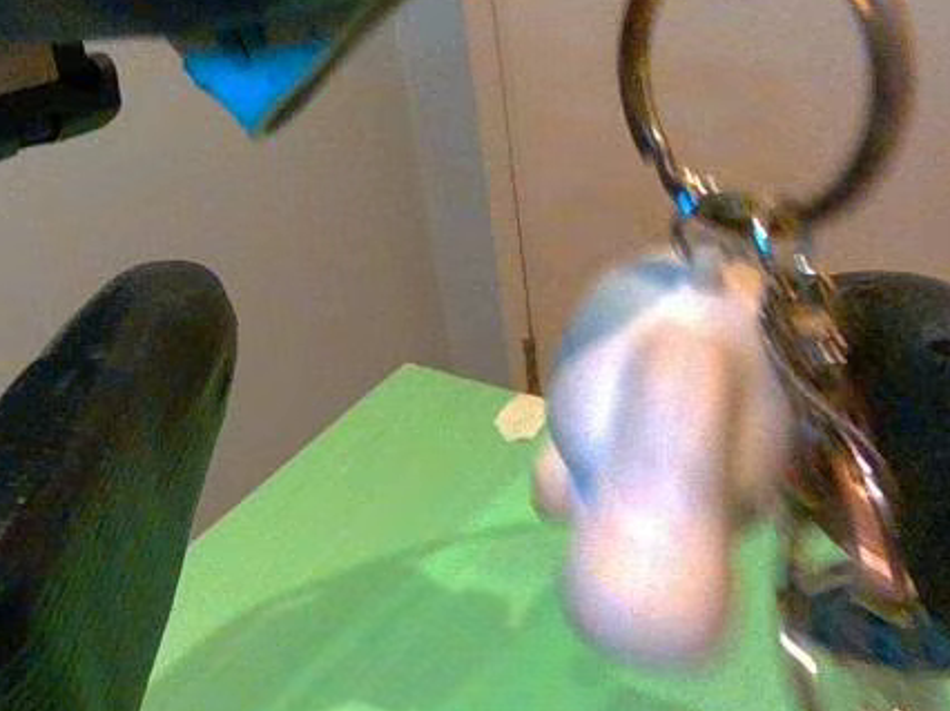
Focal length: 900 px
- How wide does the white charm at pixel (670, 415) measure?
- Maybe 0.023m.
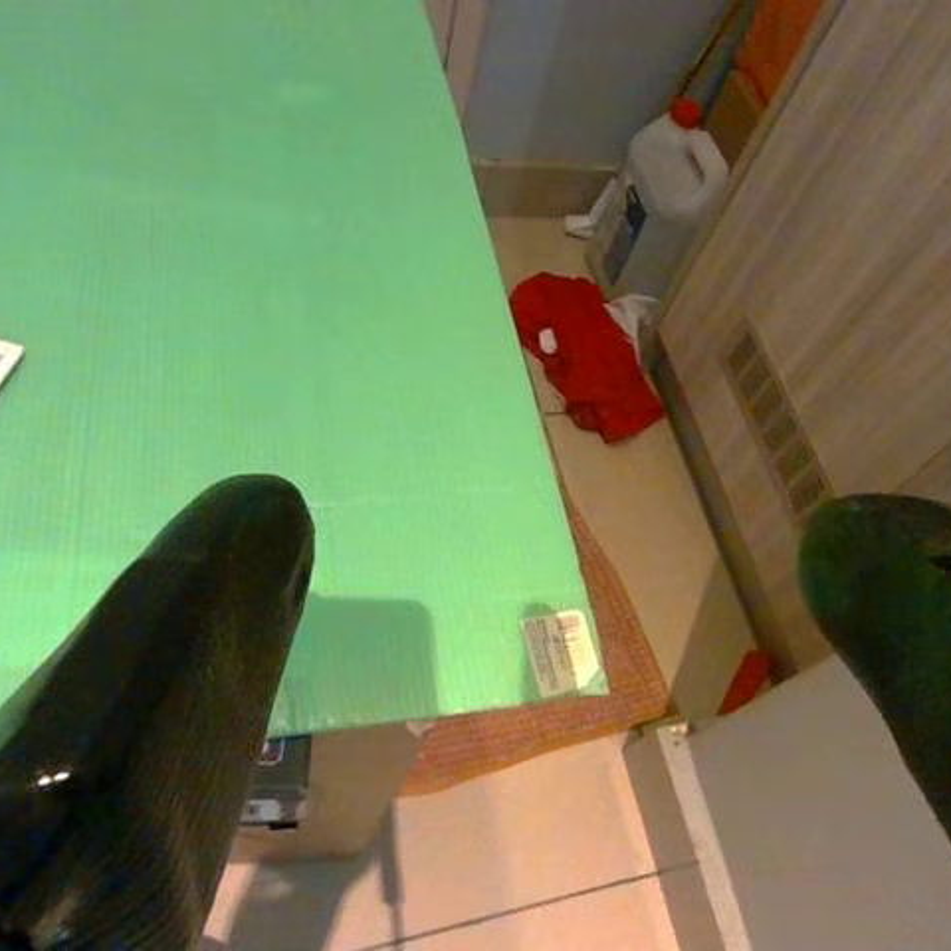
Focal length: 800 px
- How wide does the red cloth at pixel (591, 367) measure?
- Maybe 0.115m.
